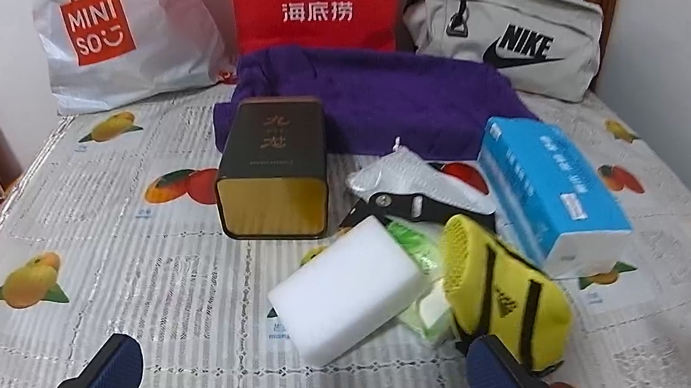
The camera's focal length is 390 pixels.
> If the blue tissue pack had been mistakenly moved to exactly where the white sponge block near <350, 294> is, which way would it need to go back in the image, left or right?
Right.
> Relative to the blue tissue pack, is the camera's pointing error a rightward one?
No.
